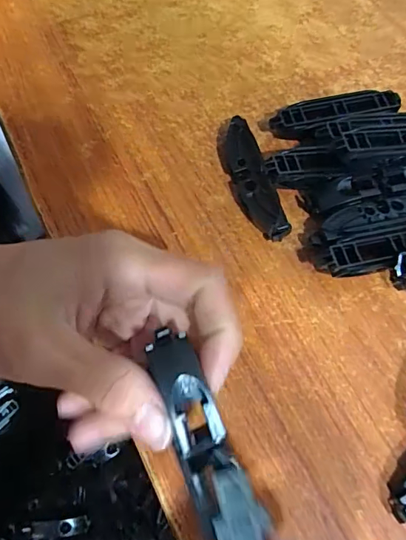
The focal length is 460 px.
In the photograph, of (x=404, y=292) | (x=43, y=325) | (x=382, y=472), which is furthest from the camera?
(x=404, y=292)

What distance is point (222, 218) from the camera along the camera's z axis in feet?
0.868

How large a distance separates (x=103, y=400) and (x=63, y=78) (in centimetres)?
22.7

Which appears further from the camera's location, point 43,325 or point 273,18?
point 273,18

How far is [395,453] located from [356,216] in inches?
4.51

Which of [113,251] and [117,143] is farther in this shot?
[117,143]

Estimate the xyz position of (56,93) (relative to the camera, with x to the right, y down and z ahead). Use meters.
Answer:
(-0.097, -0.117, 0.289)

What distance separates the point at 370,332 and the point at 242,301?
0.066 meters

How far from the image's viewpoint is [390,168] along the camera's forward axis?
0.258 metres

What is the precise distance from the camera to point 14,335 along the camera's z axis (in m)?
0.153

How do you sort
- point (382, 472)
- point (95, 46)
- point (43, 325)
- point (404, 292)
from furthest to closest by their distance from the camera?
point (95, 46) > point (404, 292) > point (382, 472) > point (43, 325)

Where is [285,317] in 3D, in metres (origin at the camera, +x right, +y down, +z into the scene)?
(0.042, 0.024, 0.247)

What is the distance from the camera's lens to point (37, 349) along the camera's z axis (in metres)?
0.152

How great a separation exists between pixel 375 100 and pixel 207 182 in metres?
0.112

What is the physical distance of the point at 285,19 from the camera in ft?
1.053

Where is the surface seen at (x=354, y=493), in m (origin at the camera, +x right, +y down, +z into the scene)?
(0.066, 0.097, 0.221)

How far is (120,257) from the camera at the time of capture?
16.0 cm

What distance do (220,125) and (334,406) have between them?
173 millimetres

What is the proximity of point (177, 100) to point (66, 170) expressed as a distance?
8.7 centimetres

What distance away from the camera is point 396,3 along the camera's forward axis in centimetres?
33.1

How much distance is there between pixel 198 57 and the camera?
12.04 inches

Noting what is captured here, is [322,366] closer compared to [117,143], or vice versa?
[322,366]

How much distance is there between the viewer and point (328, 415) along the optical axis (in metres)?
0.231
